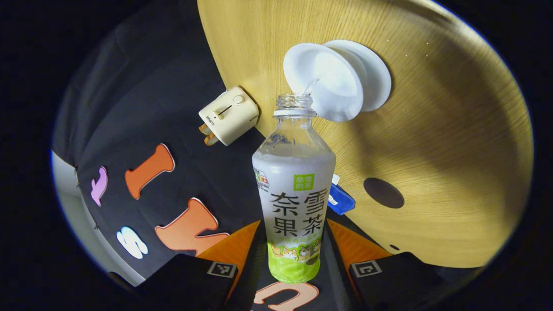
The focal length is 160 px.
Q: I'd like the distance from the camera to the spot at (271, 94).
a. 37 cm b. 80 cm c. 17 cm
A: a
Q: Work out whether the spot at (253, 219) or the spot at (300, 188) is the more distant one.
a. the spot at (253, 219) b. the spot at (300, 188)
A: a
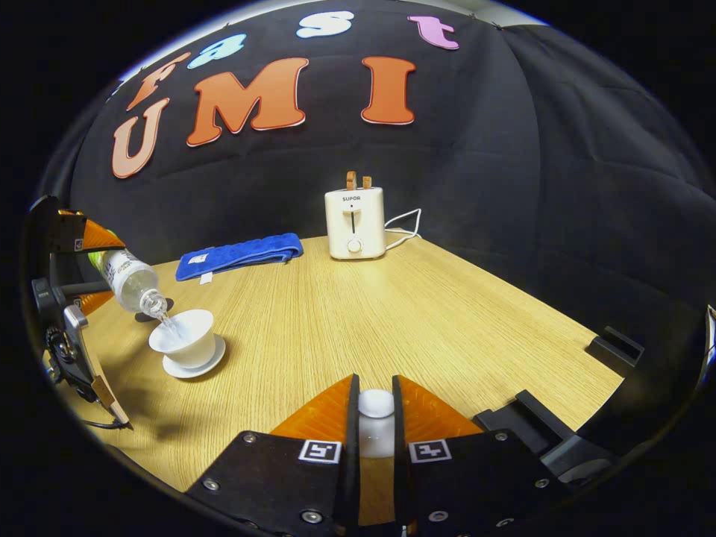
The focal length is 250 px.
Q: I'd like the distance from the camera to the spot at (277, 374).
a. 4 cm b. 12 cm c. 7 cm d. 20 cm
A: d
Q: Work out whether the spot at (378, 212) or the spot at (537, 327) is the more distant one.
a. the spot at (378, 212) b. the spot at (537, 327)
A: a
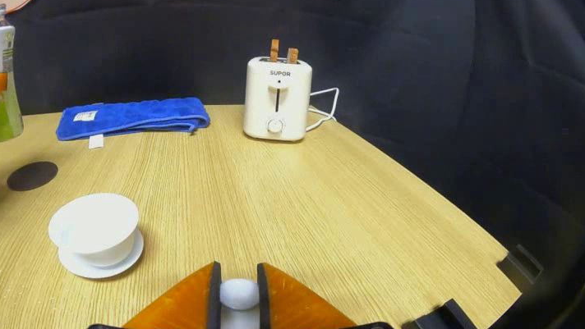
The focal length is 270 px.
Q: I'd like the distance from the camera to the spot at (436, 145).
a. 72 cm b. 152 cm
A: a
Q: Work out whether the spot at (122, 6) or the spot at (110, 322) is the more distant one.
a. the spot at (110, 322) b. the spot at (122, 6)
A: b
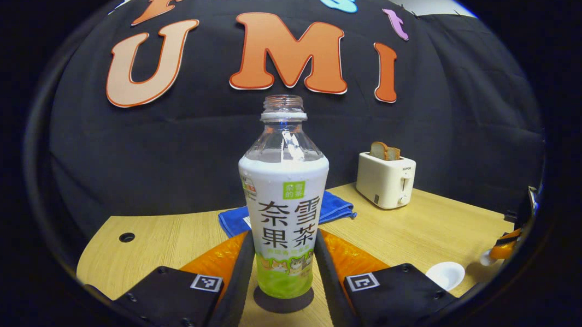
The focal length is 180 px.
Q: I'd like the distance from the camera to the spot at (182, 265).
a. 14 cm b. 24 cm
A: b
Q: Work out whether the spot at (291, 120) or the spot at (323, 106) is the more distant one.
a. the spot at (323, 106) b. the spot at (291, 120)
A: a
